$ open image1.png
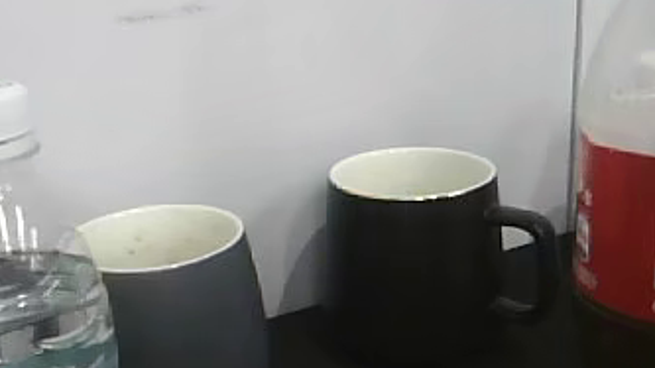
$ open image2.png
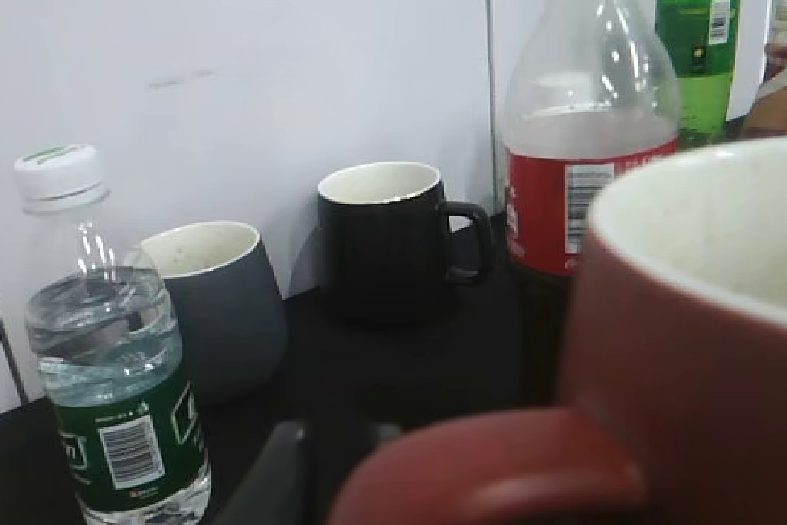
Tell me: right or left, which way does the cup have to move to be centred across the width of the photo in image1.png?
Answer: right
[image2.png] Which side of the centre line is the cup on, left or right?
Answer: left
